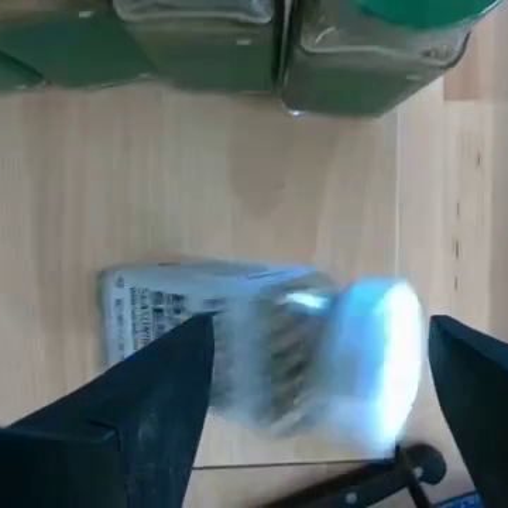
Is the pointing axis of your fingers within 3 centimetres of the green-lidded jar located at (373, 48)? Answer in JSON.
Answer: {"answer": false}
